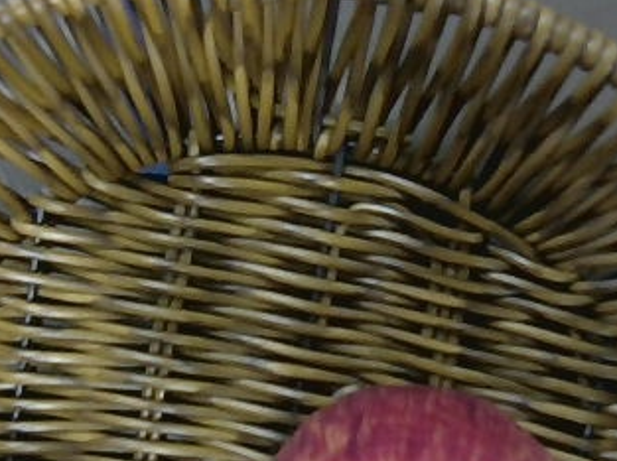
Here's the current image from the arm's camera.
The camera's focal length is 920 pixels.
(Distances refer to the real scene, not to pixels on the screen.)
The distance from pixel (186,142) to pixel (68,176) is 28 mm.
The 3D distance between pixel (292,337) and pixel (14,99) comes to 81 mm.
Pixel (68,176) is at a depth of 212 mm.
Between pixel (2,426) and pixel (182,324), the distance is 51 mm.
